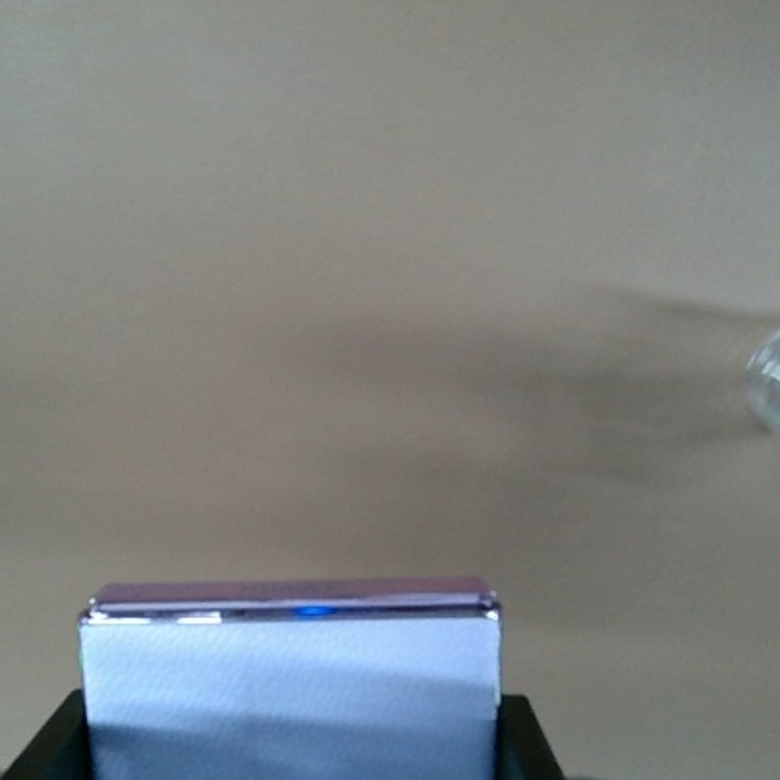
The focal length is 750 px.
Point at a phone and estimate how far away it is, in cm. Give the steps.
Position in the image: (294, 734)
Edges: (91, 743), (493, 743)
Apparent span = 493 − 91 = 402 px
Actual span ≈ 7.5 cm
Distance = focal length × actual span / apparent span = 750 × 7.5 / 402 = 14.0 cm
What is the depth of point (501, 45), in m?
0.344
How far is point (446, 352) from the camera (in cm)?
39.2
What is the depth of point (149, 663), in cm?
13.6
